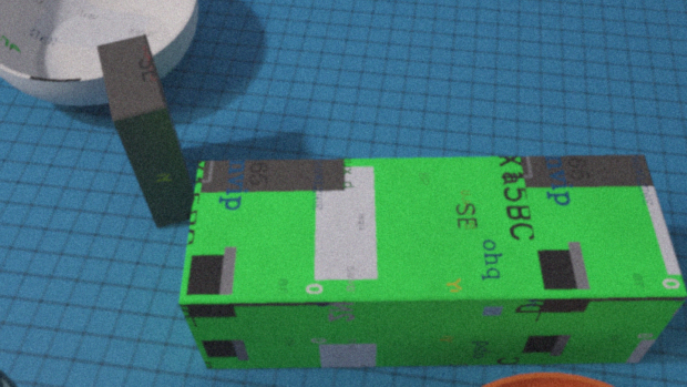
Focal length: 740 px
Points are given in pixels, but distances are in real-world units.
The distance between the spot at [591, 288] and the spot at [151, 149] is 170 mm.
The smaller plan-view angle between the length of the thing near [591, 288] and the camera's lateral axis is 0°.
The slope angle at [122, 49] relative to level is 0°.
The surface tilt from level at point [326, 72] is 0°.
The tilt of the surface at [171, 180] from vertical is 0°.
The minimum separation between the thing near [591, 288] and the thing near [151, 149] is 16 mm.
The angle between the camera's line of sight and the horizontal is 54°.
